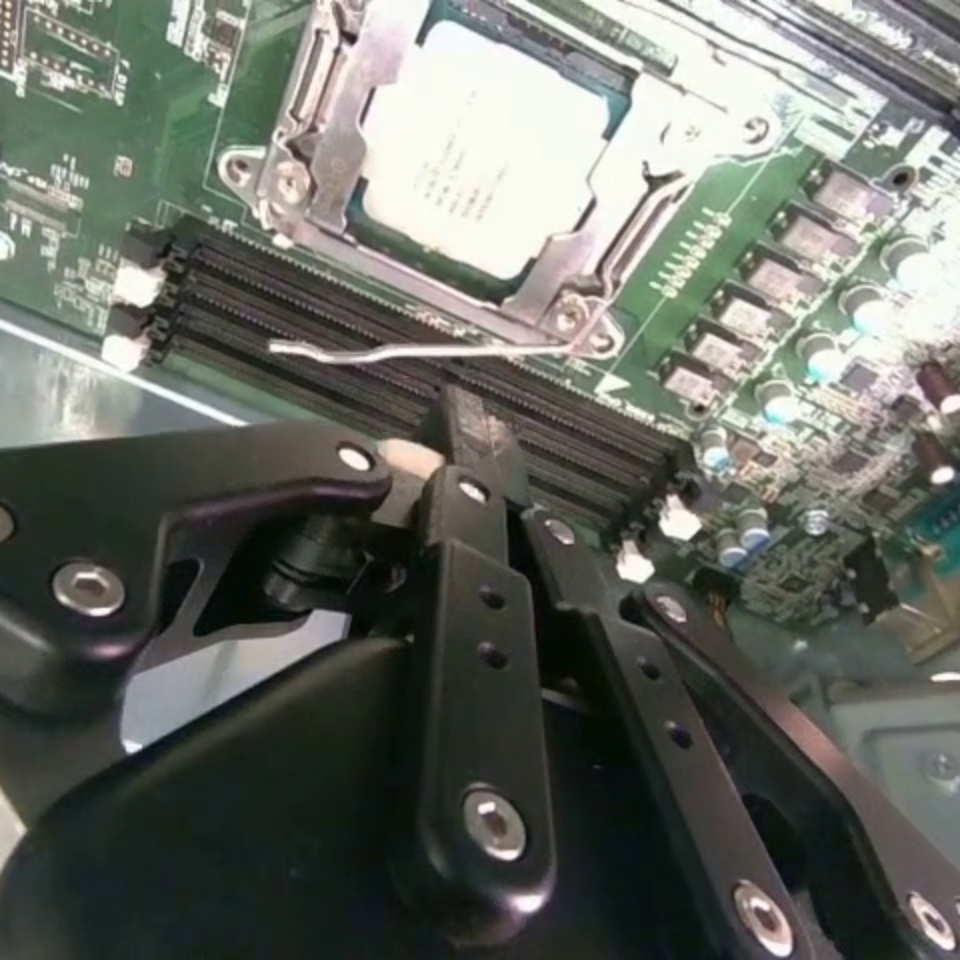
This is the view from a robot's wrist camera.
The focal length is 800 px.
1. Were the photo printed and hung upside down on a wall, which of the thin metal lever or the cpu would be seen nearer the ceiling?
the thin metal lever
2. If paint floods the photo upward from the bottom, does the thin metal lever stay clear of it longer than the cpu?
no
